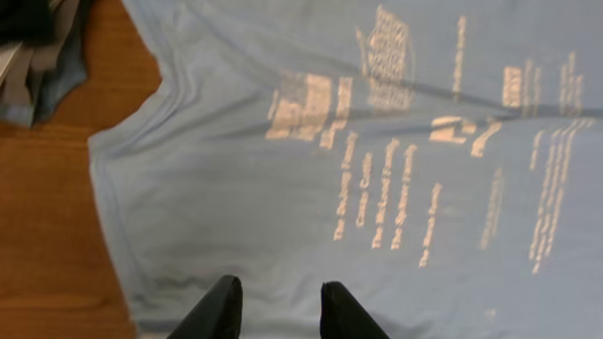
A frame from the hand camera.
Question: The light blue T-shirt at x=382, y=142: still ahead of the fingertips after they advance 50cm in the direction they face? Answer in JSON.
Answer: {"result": false}

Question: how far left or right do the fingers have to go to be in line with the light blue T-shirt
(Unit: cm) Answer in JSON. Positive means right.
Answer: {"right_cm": 9.9}

